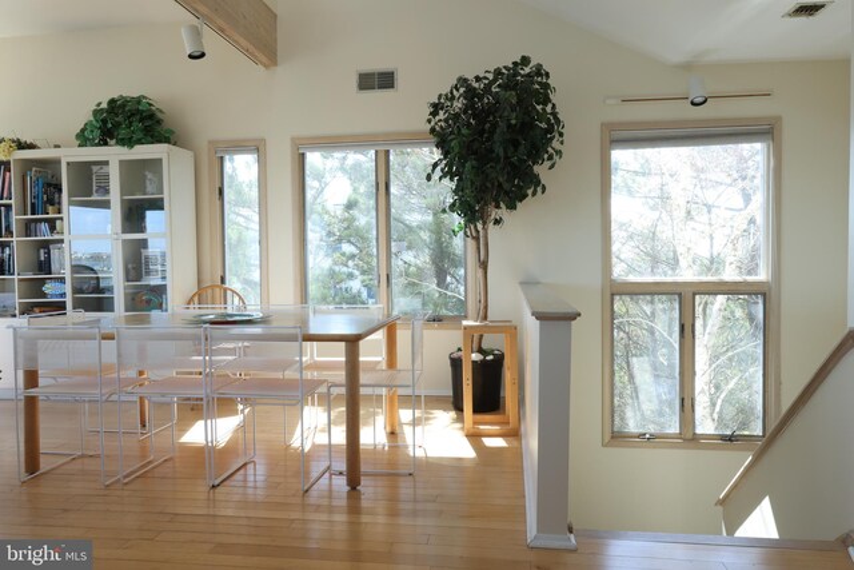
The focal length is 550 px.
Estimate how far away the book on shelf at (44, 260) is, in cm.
444.9
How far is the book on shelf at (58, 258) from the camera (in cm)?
439.8
